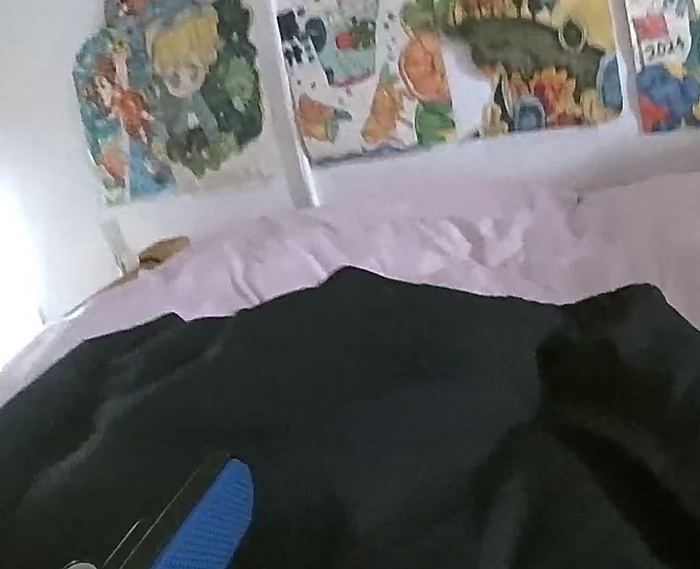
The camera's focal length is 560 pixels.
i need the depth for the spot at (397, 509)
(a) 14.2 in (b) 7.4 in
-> b
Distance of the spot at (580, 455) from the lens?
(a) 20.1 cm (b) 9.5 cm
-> a
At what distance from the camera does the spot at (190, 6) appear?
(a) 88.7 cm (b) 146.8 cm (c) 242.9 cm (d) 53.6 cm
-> a
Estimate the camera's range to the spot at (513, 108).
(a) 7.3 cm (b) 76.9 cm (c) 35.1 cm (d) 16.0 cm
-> b
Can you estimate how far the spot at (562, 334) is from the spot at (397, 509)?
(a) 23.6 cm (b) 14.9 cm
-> b
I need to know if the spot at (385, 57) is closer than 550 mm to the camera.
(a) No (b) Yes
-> a
